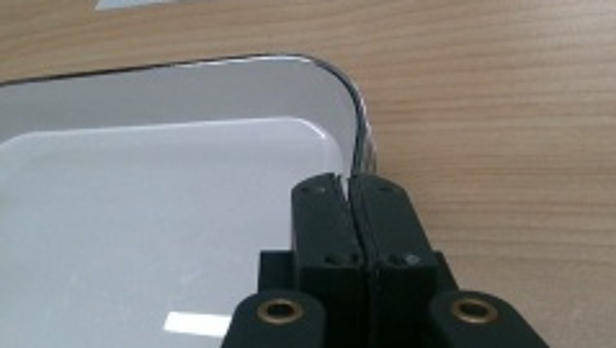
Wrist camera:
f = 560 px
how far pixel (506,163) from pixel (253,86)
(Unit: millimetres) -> 74mm.
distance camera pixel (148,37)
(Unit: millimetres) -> 234mm.
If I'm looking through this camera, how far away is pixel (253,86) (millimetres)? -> 166mm.
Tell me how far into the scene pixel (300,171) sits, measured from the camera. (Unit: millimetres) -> 160mm.
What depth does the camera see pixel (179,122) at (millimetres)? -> 183mm.
